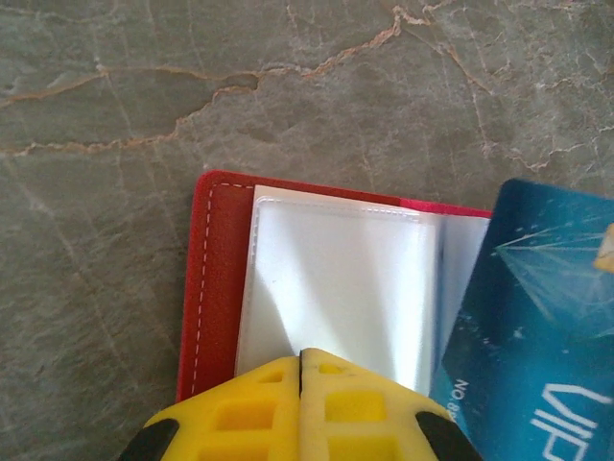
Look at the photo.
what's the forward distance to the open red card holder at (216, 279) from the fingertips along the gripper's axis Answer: 0.8 centimeters
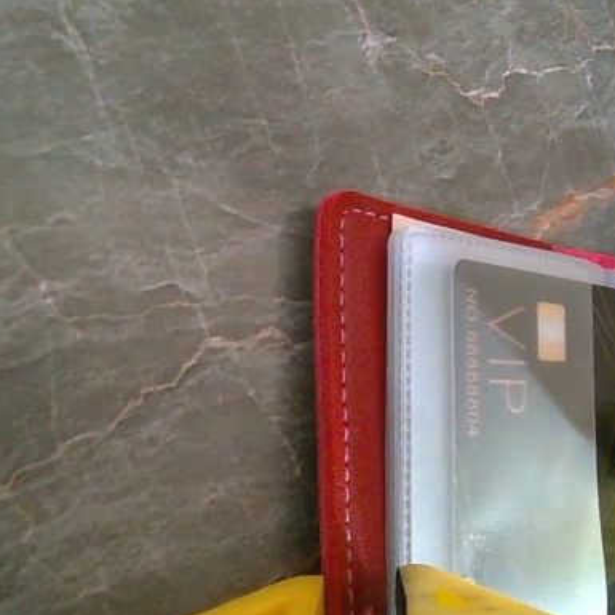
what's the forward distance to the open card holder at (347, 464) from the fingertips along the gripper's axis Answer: 1.1 centimeters
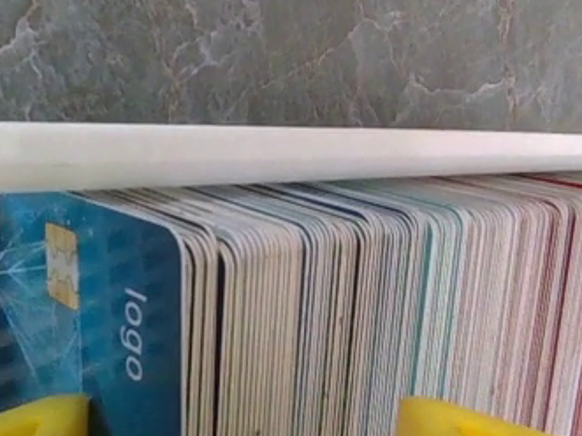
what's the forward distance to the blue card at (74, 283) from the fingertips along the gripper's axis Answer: 0.9 centimeters
